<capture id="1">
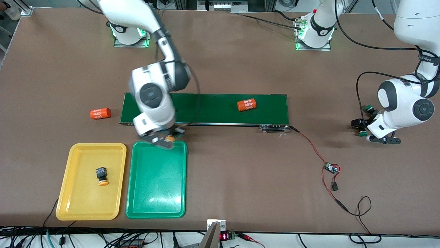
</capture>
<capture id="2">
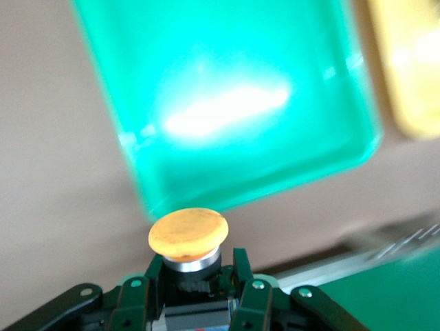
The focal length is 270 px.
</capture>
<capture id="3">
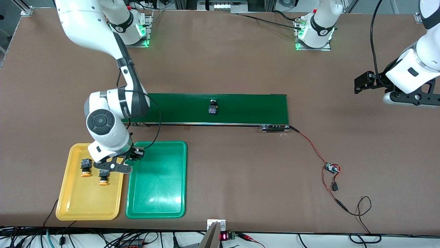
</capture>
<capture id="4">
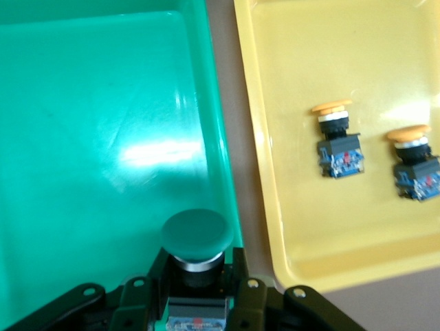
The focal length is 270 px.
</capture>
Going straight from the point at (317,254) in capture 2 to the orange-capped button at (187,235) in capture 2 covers 0.228 m.
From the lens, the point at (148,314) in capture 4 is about 0.095 m away.
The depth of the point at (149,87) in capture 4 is 0.272 m.
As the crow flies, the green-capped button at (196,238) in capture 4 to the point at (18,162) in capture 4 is 0.226 m.
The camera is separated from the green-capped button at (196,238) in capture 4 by 0.136 m.
